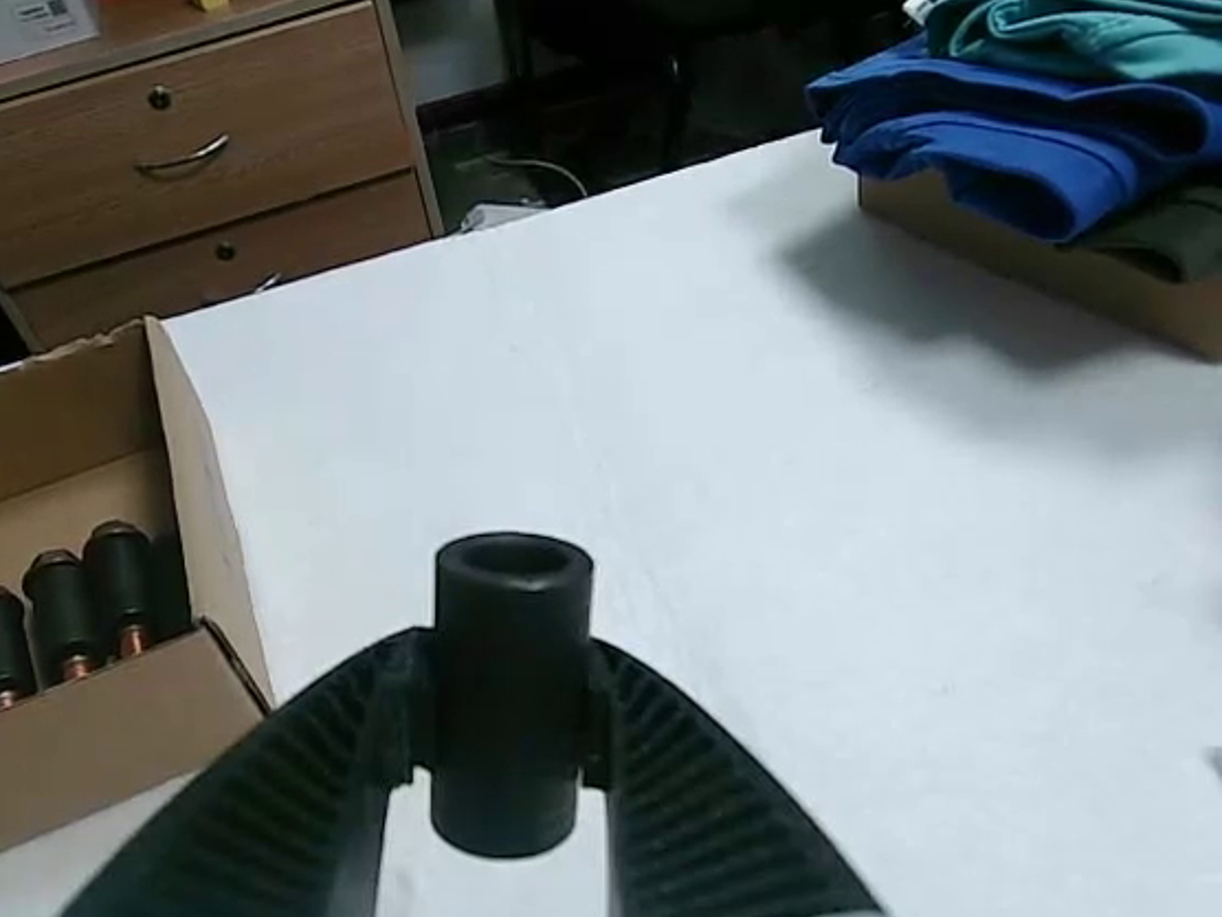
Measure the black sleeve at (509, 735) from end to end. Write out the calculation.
Actual size ≈ 4.3 cm
Endpoints: (504, 859), (518, 533)
Size in pixels = √((518 - 504)² + (859 - 533)²) = 326 px
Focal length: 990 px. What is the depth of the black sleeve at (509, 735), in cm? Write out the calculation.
Depth = focal length × actual size / size in pixels = 990 × 4.3 / 326 = 13.1 cm
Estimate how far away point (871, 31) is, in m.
1.525
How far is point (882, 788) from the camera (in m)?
0.234
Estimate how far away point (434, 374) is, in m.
0.367
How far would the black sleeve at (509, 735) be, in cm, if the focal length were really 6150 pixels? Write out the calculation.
Depth = focal length × actual size / size in pixels = 6150 × 4.3 / 326 = 81.1 cm
